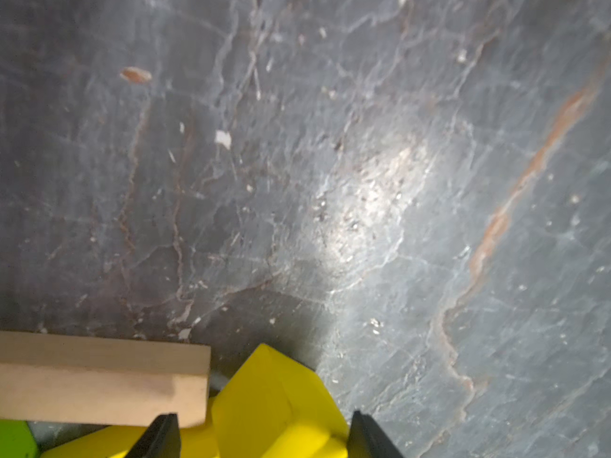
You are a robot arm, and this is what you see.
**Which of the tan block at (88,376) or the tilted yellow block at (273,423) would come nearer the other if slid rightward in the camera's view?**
the tan block

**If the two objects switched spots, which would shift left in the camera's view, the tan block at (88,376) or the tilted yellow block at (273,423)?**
the tilted yellow block

